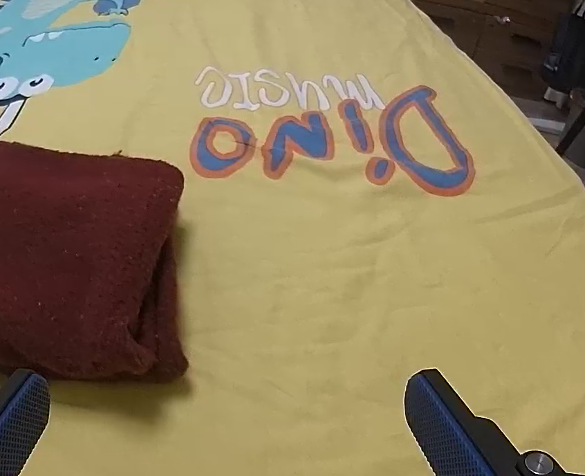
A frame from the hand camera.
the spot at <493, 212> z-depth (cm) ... 48
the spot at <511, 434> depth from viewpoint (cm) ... 31
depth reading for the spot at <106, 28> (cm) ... 76
